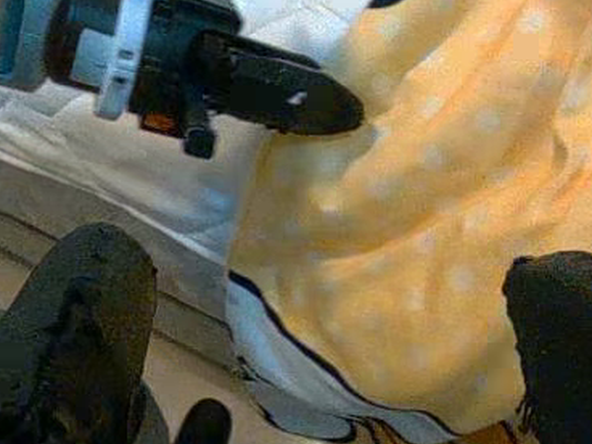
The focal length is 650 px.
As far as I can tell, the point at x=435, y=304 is 11 in from the camera.
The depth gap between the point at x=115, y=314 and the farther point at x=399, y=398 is 8 in.
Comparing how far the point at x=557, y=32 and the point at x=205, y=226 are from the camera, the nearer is the point at x=557, y=32.
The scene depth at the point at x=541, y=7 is 11 in.
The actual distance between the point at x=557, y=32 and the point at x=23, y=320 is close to 10 in.
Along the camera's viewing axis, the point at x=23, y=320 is 3 in out.
